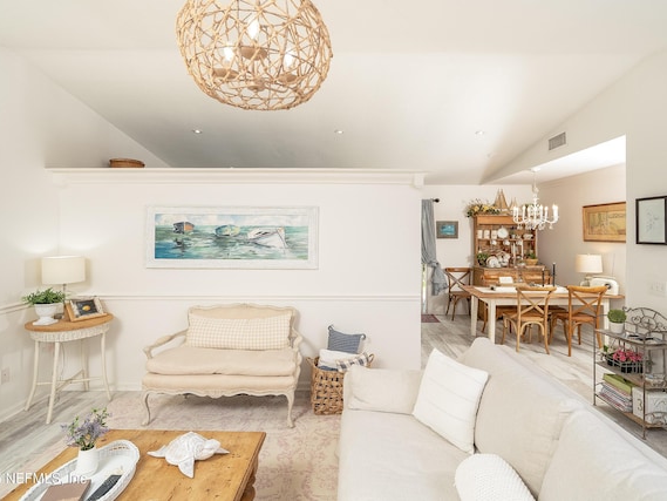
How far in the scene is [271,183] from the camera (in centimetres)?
344

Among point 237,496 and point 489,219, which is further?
point 489,219

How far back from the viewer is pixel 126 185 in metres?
3.44

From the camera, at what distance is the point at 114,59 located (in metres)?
3.01

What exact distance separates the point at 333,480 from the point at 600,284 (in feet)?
14.9

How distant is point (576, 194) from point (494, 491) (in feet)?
18.8

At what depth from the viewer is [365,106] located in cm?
376

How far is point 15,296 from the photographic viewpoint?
298 centimetres

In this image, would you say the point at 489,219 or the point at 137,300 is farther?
the point at 489,219

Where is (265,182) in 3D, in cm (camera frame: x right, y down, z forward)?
(-65, -65, 344)

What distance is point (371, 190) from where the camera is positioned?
343cm

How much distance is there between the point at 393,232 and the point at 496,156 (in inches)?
113

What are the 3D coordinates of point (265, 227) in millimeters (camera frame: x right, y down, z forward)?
(-647, -223, 3446)

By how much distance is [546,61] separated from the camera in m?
3.12

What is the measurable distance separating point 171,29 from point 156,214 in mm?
1568

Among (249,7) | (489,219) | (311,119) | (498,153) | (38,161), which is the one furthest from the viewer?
(489,219)

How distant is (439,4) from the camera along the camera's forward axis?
7.69 ft

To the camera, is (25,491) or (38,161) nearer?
(25,491)

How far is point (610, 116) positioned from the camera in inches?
132

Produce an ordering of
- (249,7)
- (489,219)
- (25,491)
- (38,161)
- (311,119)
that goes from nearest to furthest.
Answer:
(25,491), (249,7), (38,161), (311,119), (489,219)

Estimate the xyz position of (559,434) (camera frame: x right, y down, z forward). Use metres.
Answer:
(0.80, 0.65, 1.28)

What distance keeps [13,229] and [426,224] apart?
562 cm

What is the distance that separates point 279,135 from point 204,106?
96 centimetres
